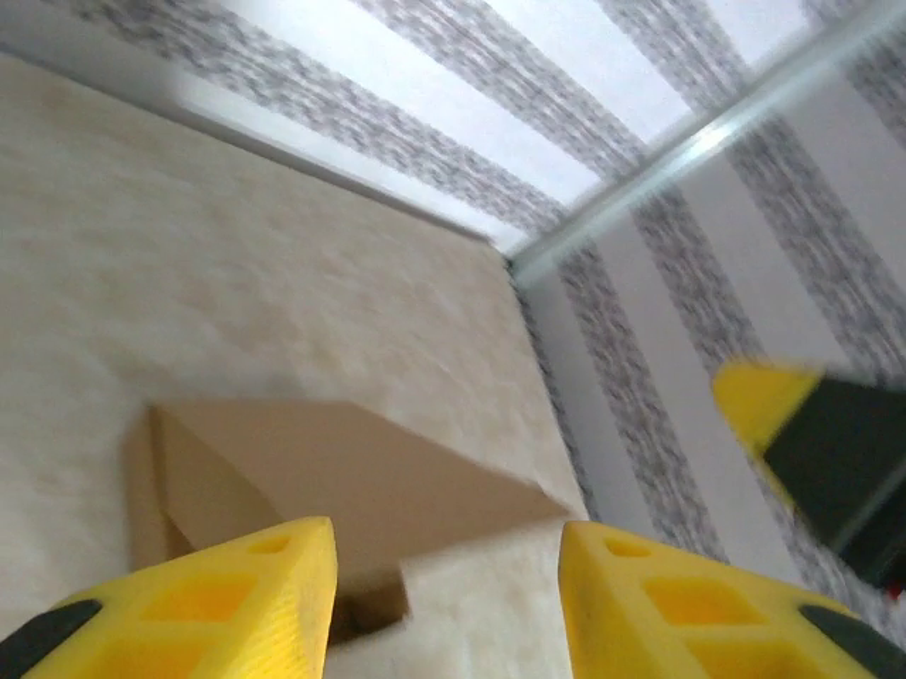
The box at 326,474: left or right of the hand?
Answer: Left, judging by the image.
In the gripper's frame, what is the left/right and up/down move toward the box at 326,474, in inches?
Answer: It's 2.2 in left and 3.8 in down in the gripper's frame.
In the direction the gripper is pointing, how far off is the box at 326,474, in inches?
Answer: About 5.4 in.
